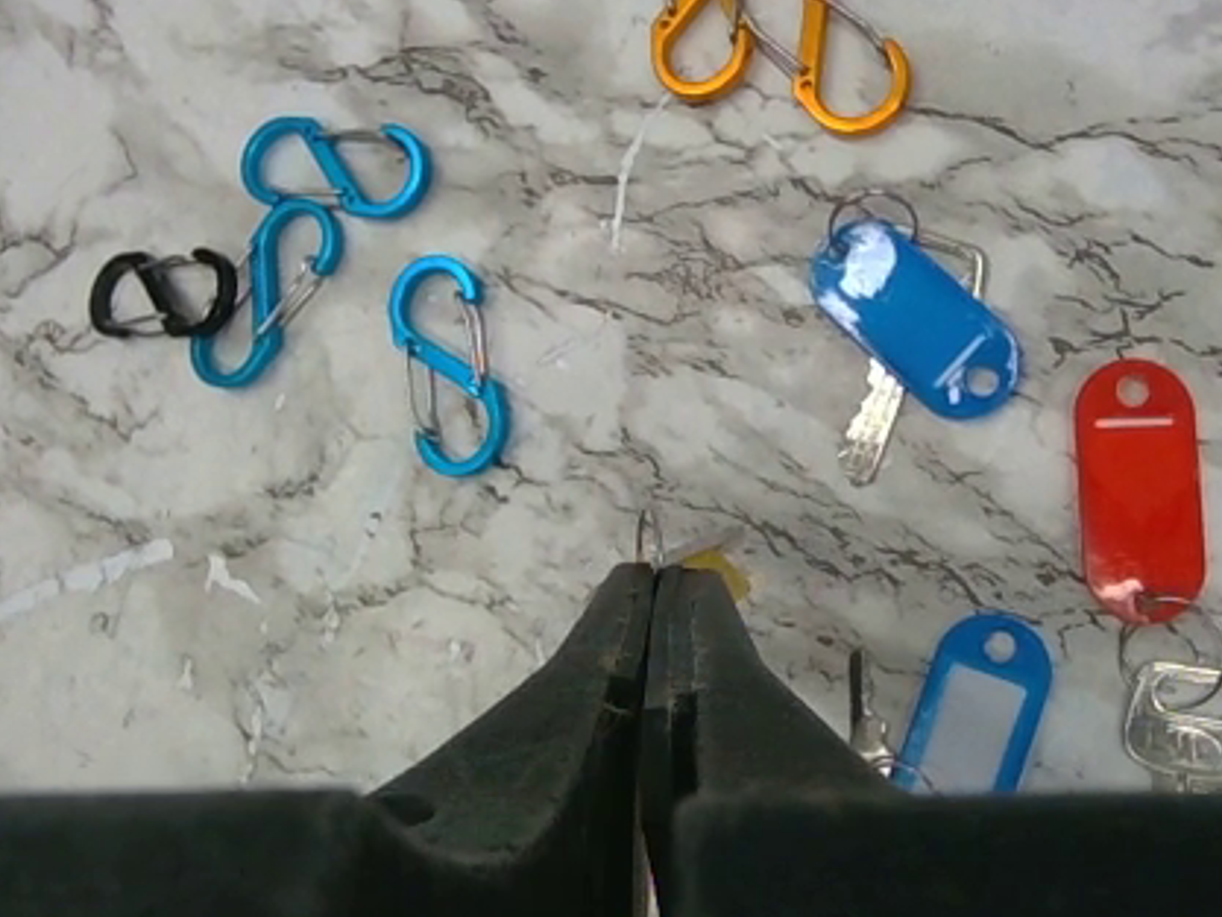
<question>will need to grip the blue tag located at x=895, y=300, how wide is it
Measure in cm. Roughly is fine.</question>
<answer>Approximately 2 cm</answer>
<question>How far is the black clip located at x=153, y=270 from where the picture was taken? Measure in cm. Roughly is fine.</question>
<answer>Approximately 29 cm</answer>
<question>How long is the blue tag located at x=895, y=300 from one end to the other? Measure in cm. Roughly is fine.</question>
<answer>Approximately 5 cm</answer>
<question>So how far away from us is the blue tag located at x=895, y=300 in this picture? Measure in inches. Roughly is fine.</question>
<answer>Approximately 9 in</answer>
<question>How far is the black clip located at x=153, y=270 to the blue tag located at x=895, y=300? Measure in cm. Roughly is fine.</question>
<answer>Approximately 19 cm</answer>
